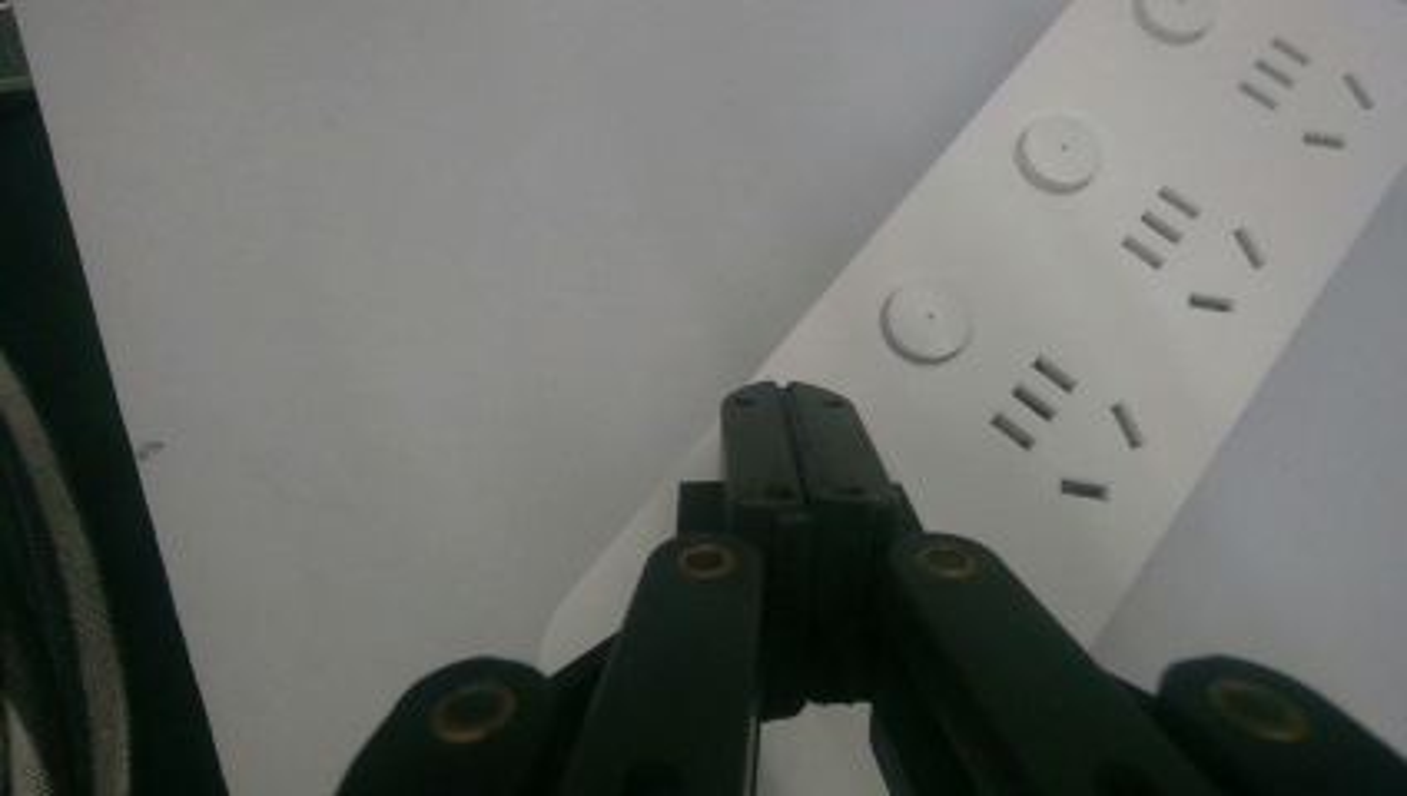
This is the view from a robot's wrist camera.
<question>Relative to the round button at (924,320), is steering to the right a move toward or away from it?</question>
<answer>toward</answer>
<question>Which side of the power strip, left or right in the camera view, faces away from the round button at (924,320)?</question>
<answer>right</answer>
<question>For someone looking through this camera's viewfinder, is the power strip on their left or right?</question>
<answer>right</answer>
